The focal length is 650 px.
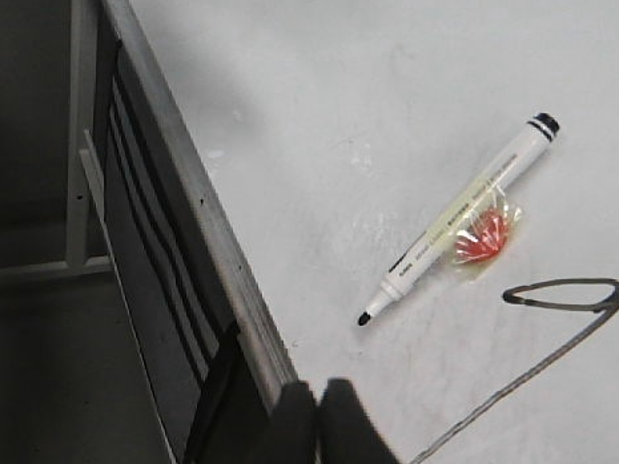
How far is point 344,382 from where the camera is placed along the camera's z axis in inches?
4.25

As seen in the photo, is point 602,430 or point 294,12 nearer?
point 602,430

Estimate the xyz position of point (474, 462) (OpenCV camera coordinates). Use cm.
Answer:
(7.5, 10.5, 29.3)

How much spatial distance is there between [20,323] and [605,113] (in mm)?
1346

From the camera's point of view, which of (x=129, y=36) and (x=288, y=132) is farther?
(x=129, y=36)

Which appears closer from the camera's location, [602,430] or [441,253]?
[602,430]

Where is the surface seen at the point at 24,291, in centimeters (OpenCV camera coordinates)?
(-62.7, 13.3, 145.5)

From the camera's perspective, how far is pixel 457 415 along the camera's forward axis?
0.30m

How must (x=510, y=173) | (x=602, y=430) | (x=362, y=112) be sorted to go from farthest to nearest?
(x=362, y=112)
(x=510, y=173)
(x=602, y=430)

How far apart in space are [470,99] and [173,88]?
9.12 inches

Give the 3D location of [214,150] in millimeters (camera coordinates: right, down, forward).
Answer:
(-64, -55, 445)

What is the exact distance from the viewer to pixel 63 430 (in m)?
1.27

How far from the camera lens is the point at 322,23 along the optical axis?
0.44m

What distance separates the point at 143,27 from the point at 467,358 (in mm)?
376

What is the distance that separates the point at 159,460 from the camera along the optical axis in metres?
1.27

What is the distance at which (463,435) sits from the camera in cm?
29.9

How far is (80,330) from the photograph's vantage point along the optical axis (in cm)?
142.6

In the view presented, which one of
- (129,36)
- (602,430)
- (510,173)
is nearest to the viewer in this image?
(602,430)

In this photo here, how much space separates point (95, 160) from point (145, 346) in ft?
1.32

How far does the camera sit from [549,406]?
0.942 ft

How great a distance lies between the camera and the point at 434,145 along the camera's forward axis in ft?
1.19

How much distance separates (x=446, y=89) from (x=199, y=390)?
0.39 meters

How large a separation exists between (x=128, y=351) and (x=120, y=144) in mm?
752
